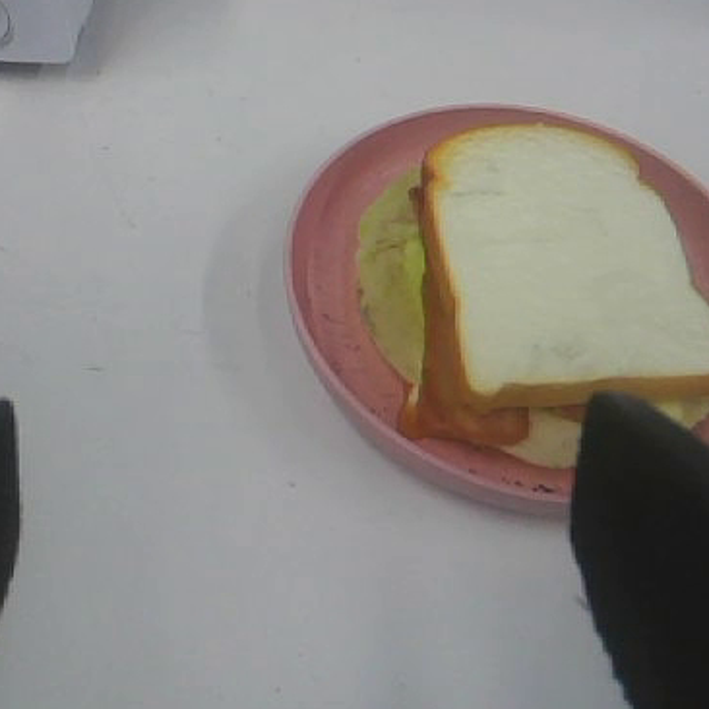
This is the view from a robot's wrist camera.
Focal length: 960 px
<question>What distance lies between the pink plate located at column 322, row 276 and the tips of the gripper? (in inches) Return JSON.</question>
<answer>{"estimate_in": 12.3}</answer>
